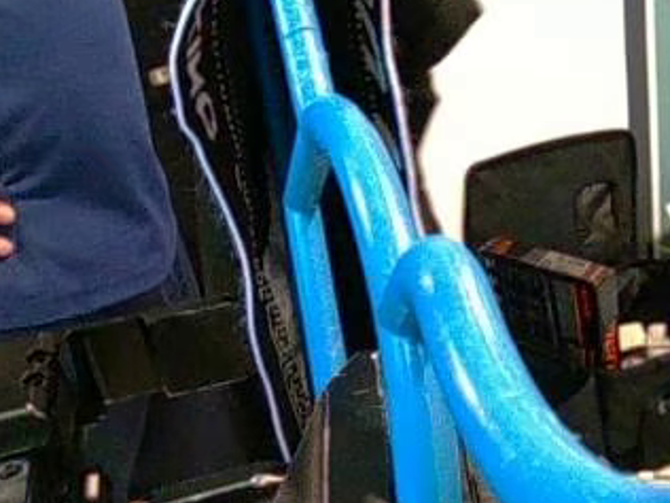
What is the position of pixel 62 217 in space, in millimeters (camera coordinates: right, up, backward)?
(-229, 28, -717)

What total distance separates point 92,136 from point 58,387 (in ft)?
1.747

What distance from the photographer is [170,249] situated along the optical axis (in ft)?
2.604

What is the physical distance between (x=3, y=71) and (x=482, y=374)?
687mm

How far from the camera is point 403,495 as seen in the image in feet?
0.241

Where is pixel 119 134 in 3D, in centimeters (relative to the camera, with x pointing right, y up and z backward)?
(-18.6, 10.1, -74.0)

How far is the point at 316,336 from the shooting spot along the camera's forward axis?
0.121 m

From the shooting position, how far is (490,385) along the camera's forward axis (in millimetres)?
60

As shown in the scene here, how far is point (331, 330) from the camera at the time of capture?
12.1 centimetres

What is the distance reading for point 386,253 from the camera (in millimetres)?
81

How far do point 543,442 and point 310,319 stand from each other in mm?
65

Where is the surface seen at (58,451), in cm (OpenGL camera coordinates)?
(-6.9, -5.0, -21.1)

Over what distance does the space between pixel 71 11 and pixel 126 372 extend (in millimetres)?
527

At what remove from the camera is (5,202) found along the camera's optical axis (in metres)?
0.685

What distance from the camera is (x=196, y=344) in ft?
0.856

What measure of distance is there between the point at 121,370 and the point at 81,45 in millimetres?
519

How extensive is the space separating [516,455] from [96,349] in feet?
0.704

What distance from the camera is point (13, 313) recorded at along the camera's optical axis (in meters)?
0.692
